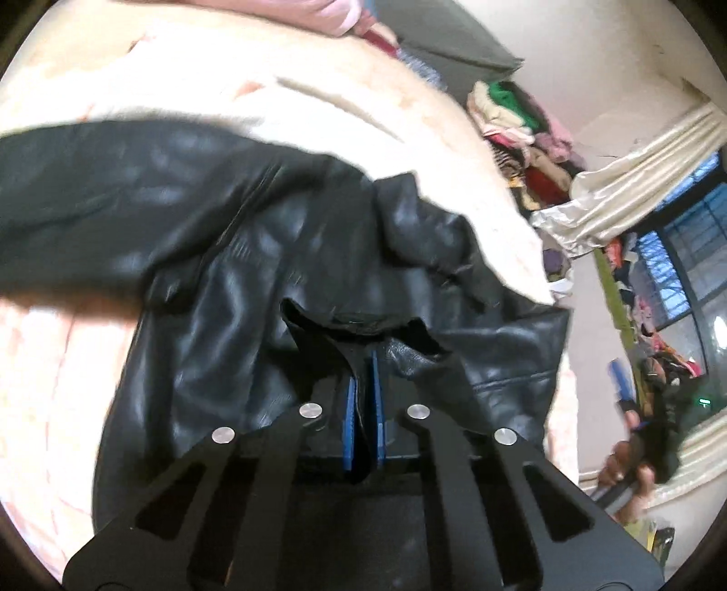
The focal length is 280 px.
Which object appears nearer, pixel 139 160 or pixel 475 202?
pixel 139 160

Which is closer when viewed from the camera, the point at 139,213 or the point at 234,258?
the point at 139,213

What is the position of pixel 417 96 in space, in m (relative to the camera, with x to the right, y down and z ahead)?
(0.200, -0.711, 0.836)

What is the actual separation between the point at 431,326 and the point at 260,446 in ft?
0.756

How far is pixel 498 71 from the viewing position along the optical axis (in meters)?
1.300

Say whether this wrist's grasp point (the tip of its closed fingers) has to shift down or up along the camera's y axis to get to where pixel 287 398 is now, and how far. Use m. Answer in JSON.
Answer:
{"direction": "down", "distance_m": 0.032}

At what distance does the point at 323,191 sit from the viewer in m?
0.248

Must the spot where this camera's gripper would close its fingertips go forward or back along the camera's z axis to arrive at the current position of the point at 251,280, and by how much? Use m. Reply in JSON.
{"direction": "forward", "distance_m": 0.045}

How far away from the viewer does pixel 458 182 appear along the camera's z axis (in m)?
0.530

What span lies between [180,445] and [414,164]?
48.6 centimetres

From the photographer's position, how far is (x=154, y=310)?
124 millimetres

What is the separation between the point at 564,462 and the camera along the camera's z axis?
37.1 cm

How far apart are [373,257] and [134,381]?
219mm

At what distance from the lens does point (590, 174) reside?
4.319 ft

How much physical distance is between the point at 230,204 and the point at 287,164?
0.069 meters

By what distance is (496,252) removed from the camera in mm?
496

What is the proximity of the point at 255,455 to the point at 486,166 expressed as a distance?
1104 millimetres

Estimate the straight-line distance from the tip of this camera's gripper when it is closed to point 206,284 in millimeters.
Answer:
107

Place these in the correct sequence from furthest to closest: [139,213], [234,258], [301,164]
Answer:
[301,164] > [234,258] > [139,213]

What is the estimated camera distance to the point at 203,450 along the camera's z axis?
0.185ft

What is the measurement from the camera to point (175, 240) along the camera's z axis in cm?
13.1

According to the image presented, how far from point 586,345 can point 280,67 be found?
1976mm

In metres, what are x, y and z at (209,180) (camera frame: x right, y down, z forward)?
(-0.107, -0.076, 0.164)

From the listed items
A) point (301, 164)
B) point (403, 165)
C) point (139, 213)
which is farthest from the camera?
point (403, 165)

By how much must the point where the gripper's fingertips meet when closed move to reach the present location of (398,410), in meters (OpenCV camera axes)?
(0.011, 0.003, -0.049)

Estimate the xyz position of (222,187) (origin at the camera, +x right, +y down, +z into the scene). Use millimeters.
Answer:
(-96, -71, 166)

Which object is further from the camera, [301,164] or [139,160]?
[301,164]
